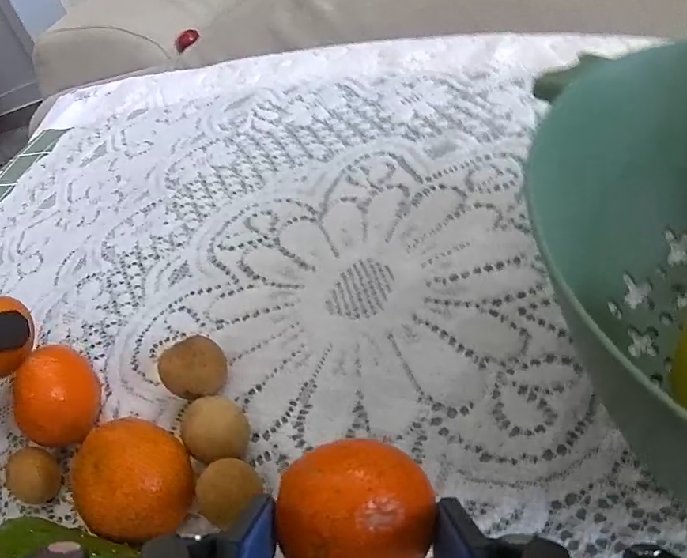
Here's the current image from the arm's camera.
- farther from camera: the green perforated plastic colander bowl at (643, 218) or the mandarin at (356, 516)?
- The green perforated plastic colander bowl
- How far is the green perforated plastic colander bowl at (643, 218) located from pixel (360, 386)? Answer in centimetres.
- ~12.9 centimetres
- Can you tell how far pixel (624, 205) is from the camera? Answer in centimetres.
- ~20.3 centimetres
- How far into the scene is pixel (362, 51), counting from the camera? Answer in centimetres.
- ~47.2 centimetres
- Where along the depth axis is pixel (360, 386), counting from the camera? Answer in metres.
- ~0.222 metres
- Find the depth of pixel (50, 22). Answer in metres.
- ~2.022 metres
